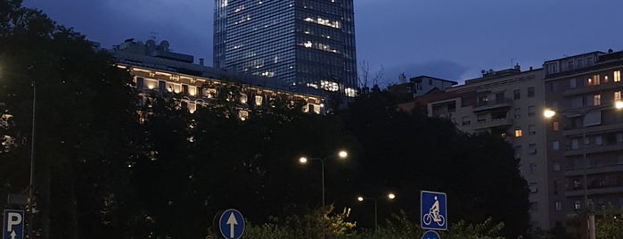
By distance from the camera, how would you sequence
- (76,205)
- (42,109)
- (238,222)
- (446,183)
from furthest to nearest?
(446,183) → (76,205) → (42,109) → (238,222)

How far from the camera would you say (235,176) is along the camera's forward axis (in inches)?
2456

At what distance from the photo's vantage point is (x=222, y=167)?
6228 cm

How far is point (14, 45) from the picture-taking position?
52719 millimetres

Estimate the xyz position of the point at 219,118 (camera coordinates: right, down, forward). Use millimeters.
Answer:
(-5610, -82, 65312)

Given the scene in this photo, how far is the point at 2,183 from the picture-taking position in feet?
164

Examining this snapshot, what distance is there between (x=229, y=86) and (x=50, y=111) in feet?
63.9

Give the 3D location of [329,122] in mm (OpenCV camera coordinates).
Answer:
(1117, 196, 67000)

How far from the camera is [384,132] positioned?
76062 mm

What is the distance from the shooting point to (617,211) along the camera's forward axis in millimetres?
37469

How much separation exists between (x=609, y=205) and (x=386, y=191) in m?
34.6

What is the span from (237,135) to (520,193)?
24314mm

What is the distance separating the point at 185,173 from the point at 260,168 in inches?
178

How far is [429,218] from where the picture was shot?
17.7 meters

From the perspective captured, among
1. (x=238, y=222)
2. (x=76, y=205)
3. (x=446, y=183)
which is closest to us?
(x=238, y=222)

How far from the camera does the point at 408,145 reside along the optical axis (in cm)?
7500

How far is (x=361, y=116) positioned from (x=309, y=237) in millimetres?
28052

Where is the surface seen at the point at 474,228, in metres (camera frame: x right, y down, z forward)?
(5.37, 3.60, 35.22)

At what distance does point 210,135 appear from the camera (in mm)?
64250

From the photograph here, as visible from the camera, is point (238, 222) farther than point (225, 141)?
No

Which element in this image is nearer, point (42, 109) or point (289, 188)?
point (42, 109)

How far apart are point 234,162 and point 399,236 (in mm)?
28965
